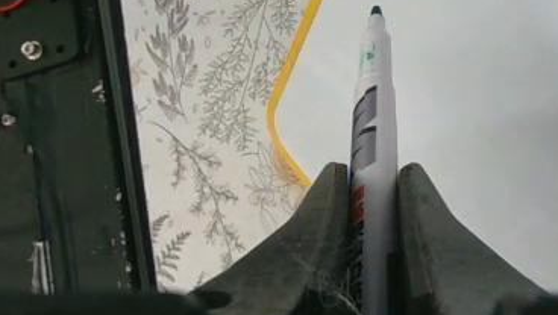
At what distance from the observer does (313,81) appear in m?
0.354

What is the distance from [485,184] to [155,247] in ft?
0.837

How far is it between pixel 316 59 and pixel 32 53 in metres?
0.256

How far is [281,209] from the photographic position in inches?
17.31

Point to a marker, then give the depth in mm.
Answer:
(373, 105), 147 mm

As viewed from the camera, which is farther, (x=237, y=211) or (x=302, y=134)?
(x=237, y=211)

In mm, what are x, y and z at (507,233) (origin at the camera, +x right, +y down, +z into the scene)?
(104, 35, 292)

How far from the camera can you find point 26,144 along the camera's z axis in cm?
50.4

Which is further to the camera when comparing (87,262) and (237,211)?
(87,262)

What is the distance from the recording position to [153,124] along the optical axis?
0.478 metres

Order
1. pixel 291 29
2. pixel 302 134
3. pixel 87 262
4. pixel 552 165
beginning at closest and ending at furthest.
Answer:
pixel 552 165, pixel 302 134, pixel 291 29, pixel 87 262

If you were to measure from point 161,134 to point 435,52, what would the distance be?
0.252 meters

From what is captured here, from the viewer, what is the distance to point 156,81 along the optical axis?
18.90 inches

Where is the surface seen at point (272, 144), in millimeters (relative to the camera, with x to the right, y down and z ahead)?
(-3, -9, 447)

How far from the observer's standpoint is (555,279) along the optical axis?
0.280 meters

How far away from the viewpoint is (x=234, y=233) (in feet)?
1.475

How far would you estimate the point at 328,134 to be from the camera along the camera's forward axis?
365mm

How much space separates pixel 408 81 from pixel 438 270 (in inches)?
8.62
